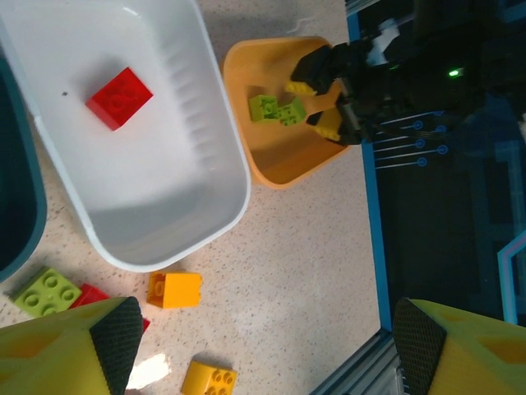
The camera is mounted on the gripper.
**Question:** In the direction the gripper is pointing, how far off is the white dish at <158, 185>? Reply in plain English.
**Answer:** I'd say 8.7 in.

**Question:** is the gripper right of the green brick at <48, 294>
(yes/no)
**Answer:** Yes.

**Question:** How far forward is the green brick at <48, 294>, measured from the fingertips along where the gripper points? Reply in plain English.
**Answer:** Still 4.2 in.

